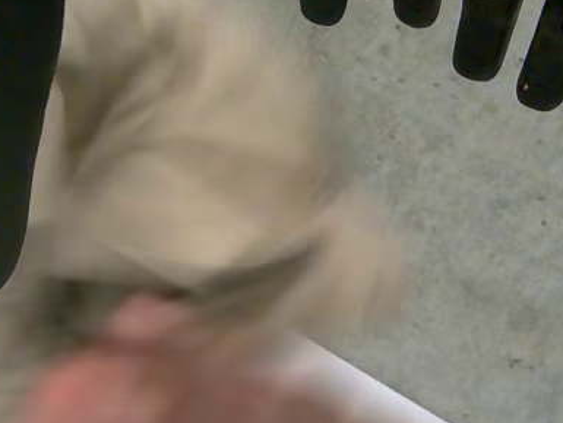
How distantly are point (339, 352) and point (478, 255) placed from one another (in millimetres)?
208

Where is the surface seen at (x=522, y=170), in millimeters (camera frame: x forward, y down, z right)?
(627, -45, 266)

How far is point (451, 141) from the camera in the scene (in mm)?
648

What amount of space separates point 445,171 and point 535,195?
10.1cm

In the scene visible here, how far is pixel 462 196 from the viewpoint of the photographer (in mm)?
650

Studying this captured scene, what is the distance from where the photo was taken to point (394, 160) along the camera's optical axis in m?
0.671

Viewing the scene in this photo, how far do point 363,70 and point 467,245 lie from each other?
9.21 inches

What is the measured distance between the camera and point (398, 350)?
69.2 cm

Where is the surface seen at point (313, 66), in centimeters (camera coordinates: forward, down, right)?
(69.1, -17.1, 3.9)

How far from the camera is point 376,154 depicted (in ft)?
2.221

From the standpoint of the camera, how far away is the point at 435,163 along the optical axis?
0.657m

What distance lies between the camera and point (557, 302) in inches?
24.72

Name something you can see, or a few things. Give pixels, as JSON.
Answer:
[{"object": "shorts", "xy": [174, 196]}]

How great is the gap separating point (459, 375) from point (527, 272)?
0.479 feet

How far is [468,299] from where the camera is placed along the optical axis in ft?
2.163
